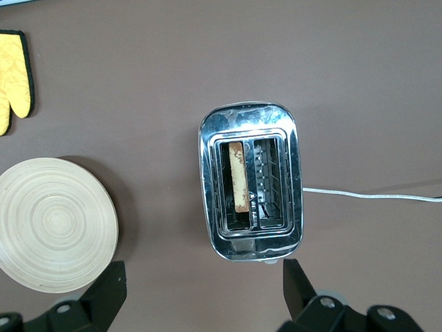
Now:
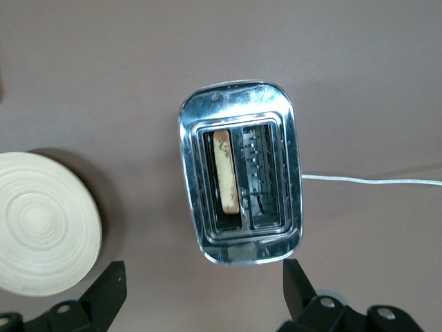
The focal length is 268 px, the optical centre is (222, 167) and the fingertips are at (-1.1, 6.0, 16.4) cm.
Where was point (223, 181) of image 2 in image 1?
[236, 183]
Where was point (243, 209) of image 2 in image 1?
[251, 212]
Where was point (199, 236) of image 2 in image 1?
[212, 234]
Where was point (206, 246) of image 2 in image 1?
[217, 243]
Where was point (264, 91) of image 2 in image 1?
[272, 111]
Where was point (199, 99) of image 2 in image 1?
[218, 116]
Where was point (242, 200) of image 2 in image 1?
[251, 203]
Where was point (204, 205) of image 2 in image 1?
[217, 207]
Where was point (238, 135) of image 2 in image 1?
[249, 147]
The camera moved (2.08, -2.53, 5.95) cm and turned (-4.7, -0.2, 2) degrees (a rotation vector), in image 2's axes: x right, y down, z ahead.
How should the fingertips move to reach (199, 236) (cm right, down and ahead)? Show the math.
Same point in image 1: (212, 234)
Lens distortion: small
Corrected for the turn = (212, 234) rotated by (4.7, 0.2, -2) degrees = (215, 211)
Disparity in y = 211 − 236 = -25 px
Pixels from centre = 211 − 167 = 44 px
Depth = (focal length × move down − pixels from centre × move ahead) ÷ disparity = (268 × (-2.53) − 44 × 5.95) ÷ (-25) = (-678.04 − 261.8) ÷ (-25) = -939.84 ÷ (-25) = 37.6 cm
Right of the camera = (x − centre x) × depth ÷ focal length = (199 − 222) × 37.6 ÷ 268 = -3.2 cm
Down from the camera = (y − centre y) × depth ÷ focal length = (236 − 167) × 37.6 ÷ 268 = 9.7 cm
Offset = (right, down, depth) − fingertips = (-3.2, 9.7, 37.6) − (-1.1, 6.0, 16.4) = (-2.1, 3.7, 21.2) cm
Between the fingers? no
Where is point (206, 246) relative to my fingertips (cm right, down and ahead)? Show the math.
Same point in image 1: (217, 243)
Lens distortion: small
Corrected for the turn = (217, 243) rotated by (4.7, 0.2, -2) degrees = (220, 220)
Disparity in y = 220 − 246 = -26 px
Pixels from centre = 220 − 167 = 53 px
Depth = (focal length × move down − pixels from centre × move ahead) ÷ disparity = (268 × (-2.53) − 53 × 5.95) ÷ (-26) = (-678.04 − 315.35) ÷ (-26) = -993.39 ÷ (-26) = 38.2 cm
Right of the camera = (x − centre x) × depth ÷ focal length = (206 − 222) × 38.2 ÷ 268 = -2.3 cm
Down from the camera = (y − centre y) × depth ÷ focal length = (246 − 167) × 38.2 ÷ 268 = 11.3 cm
Offset = (right, down, depth) − fingertips = (-2.3, 11.3, 38.2) − (-1.1, 6.0, 16.4) = (-1.2, 5.3, 21.8) cm
Between the fingers? no
